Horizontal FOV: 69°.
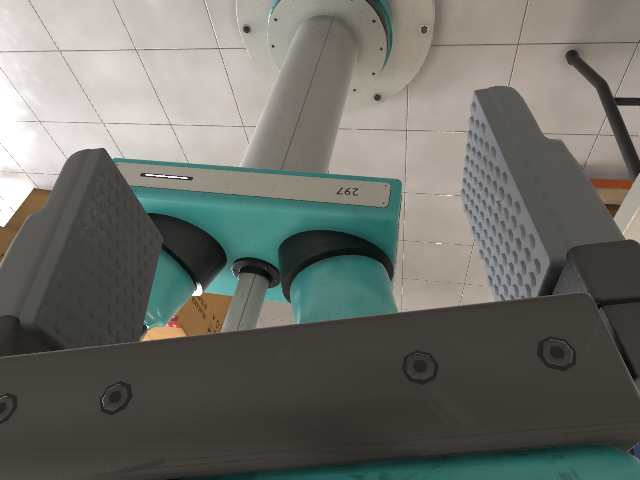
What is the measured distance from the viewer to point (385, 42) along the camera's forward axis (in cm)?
115.8

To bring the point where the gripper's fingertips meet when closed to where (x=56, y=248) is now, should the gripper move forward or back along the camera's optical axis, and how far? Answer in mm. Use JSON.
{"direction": "back", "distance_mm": 32}

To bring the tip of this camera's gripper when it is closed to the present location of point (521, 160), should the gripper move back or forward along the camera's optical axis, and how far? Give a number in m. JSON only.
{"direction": "back", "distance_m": 0.036}

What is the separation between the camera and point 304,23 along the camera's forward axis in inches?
44.98

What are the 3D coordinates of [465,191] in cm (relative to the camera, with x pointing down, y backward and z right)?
(-1.4, -13.2, 4.2)

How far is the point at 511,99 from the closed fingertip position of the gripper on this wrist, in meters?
0.058

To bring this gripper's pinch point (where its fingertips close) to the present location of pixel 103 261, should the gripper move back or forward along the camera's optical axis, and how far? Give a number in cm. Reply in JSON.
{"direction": "back", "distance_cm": 1.8}

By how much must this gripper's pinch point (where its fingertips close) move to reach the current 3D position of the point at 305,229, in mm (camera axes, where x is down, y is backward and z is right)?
(3, -564, -15)

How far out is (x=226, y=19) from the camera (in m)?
1.341

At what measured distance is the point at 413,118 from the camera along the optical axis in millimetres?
1488

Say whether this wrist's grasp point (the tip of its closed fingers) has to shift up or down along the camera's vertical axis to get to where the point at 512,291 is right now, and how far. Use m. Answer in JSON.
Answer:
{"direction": "down", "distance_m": 0.030}

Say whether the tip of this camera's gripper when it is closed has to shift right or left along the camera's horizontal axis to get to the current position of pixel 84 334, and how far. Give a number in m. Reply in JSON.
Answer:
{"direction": "left", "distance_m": 0.045}

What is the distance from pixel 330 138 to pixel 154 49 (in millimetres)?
859

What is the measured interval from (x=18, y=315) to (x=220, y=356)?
4.7cm

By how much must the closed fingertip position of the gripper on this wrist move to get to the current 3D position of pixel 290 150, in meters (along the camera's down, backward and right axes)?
(-0.145, -0.716, -0.047)

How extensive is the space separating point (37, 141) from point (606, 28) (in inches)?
81.20

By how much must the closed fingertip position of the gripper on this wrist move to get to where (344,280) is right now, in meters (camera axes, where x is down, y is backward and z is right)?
(0.075, -0.517, 0.041)

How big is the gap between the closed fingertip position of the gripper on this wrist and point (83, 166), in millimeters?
54

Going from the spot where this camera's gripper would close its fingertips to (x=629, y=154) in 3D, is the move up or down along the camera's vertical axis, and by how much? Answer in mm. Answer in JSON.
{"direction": "up", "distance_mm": 152}

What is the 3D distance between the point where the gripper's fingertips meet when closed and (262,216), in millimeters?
565
